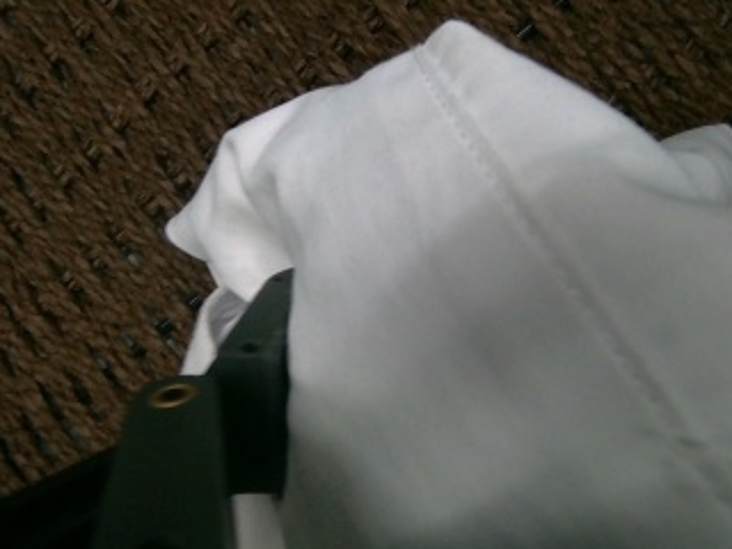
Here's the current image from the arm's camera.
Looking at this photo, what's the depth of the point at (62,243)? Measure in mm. Approximately 143 millimetres
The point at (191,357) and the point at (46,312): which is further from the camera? The point at (46,312)
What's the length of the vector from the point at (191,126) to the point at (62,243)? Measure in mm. Approximately 50 millimetres
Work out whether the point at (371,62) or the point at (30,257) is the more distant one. The point at (30,257)
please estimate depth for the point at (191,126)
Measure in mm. Approximately 133 millimetres
